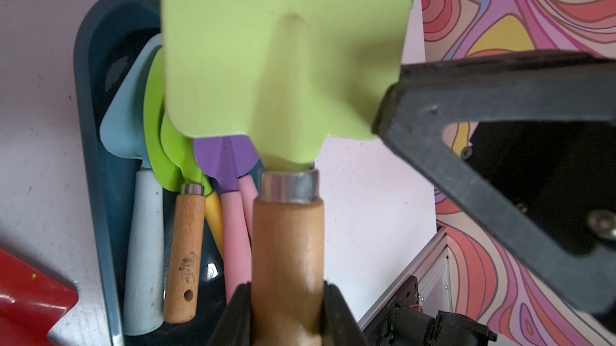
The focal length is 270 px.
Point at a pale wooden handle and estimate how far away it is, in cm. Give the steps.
Location: (180, 302)
Edge pixels: (169, 257), (200, 260)
Size in pixels = √((200 - 169)² + (260 - 257)²) = 31 px
Real size ≈ 2.1 cm
Depth = focal length · real size / size in pixels = 270 · 2.1 / 31 = 18.3 cm
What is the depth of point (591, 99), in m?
0.062
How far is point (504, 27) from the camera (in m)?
0.531
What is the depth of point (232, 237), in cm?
22.1
